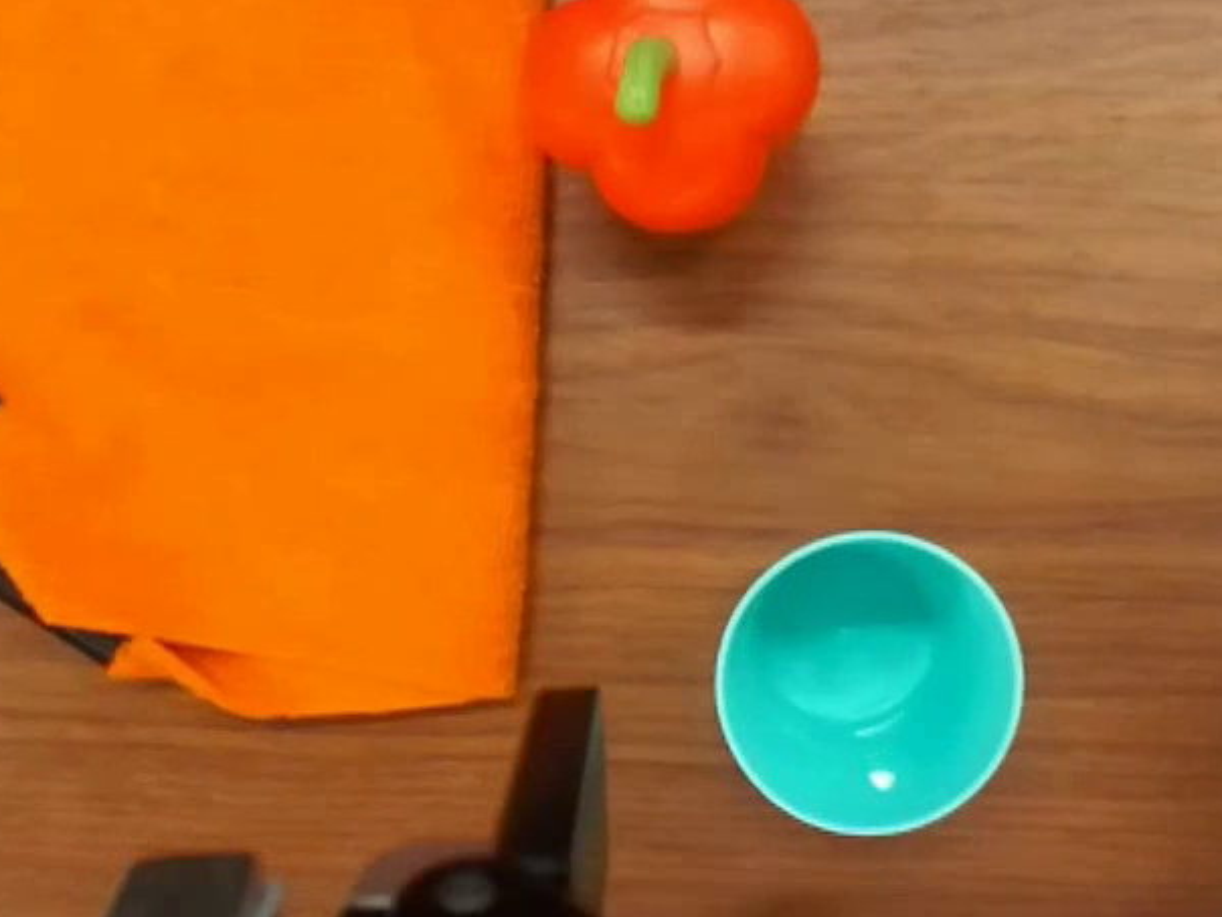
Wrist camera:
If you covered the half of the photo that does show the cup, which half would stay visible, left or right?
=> Left.
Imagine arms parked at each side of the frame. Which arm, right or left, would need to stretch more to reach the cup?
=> Left.
